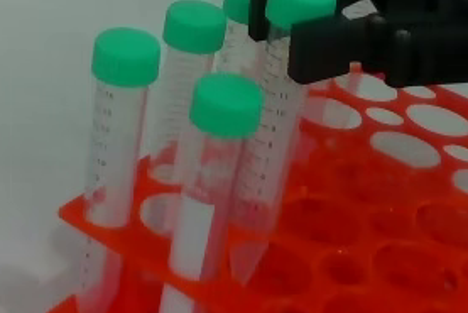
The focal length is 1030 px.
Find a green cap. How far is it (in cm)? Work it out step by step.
Location: (124, 51)
Edges: (94, 54), (158, 60)
Size in pixels = √((158 − 94)² + (60 − 54)²) = 64 px
Physical size ≈ 1.9 cm
Distance = focal length × physical size ÷ size in pixels = 1030 × 1.9 ÷ 64 = 30.6 cm
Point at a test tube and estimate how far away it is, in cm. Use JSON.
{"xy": [225, 110], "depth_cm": 28.8}
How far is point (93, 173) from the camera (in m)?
0.326
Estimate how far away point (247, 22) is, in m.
0.356
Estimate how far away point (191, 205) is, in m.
0.308
